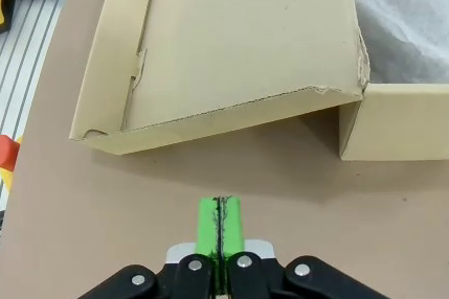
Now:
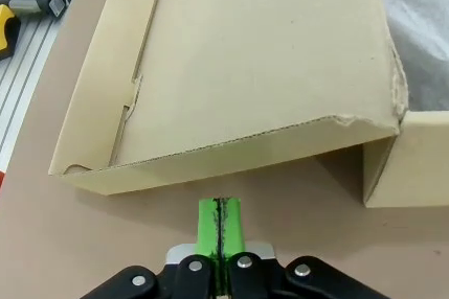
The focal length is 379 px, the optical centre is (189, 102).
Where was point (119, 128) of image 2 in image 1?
[127, 95]
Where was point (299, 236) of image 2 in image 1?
[287, 185]
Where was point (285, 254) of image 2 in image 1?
[276, 200]
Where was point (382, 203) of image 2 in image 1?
[354, 157]
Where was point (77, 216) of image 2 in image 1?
[93, 176]
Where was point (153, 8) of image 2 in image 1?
out of view
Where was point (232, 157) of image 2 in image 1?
[236, 117]
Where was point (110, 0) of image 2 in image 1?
out of view
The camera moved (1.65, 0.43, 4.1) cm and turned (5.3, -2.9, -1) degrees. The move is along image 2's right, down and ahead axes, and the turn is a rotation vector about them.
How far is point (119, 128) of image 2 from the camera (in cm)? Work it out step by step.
In image 1: (127, 95)
Lens distortion: small
With the camera's turn undone = (127, 95) rotated by (-5.3, 2.9, 1) degrees = (146, 129)
Disparity in x = 146 - 119 = 27 px
Pixels from centre = 146 - 189 = -43 px
Depth = (focal length × move right - pixels from centre × move ahead) / disparity = (379 × 1.65 - (-43) × 4.1) / 27 = (625.35 - (-176.3)) / 27 = 801.65 / 27 = 29.7 cm
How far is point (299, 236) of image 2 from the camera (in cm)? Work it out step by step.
In image 1: (287, 185)
Lens distortion: too large to triangulate
Estimated depth ≈ 21.3 cm
